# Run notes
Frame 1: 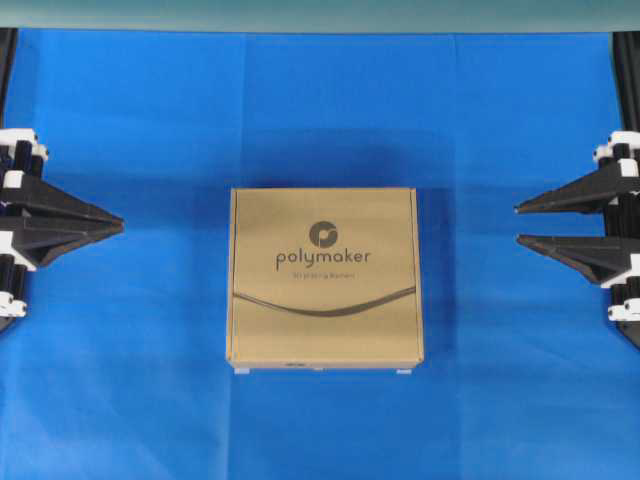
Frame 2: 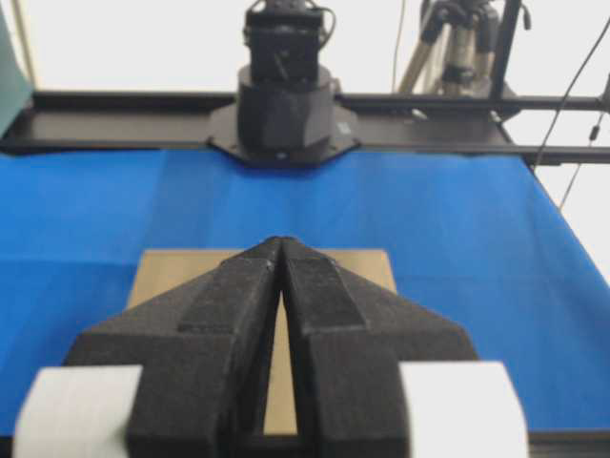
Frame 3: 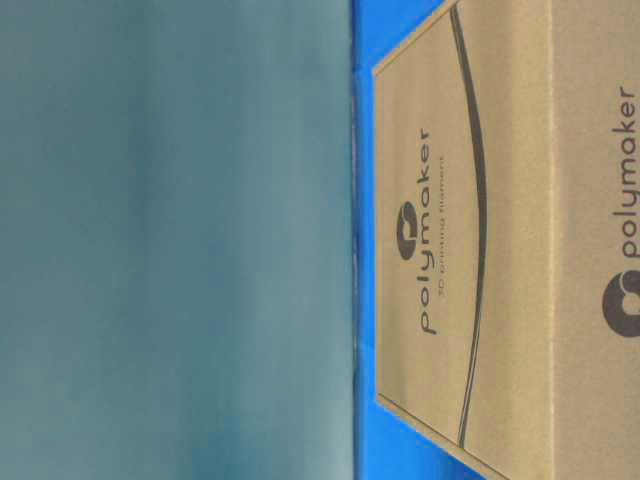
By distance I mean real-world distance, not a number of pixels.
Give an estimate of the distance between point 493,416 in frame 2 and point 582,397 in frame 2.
1.3 cm

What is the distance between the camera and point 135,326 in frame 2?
11.2 cm

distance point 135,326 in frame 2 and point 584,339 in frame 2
51.1 cm

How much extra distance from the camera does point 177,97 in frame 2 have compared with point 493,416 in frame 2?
90.5 cm

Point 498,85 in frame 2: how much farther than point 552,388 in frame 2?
95.0 cm

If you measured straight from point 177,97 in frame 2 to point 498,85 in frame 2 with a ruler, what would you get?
54.5 cm

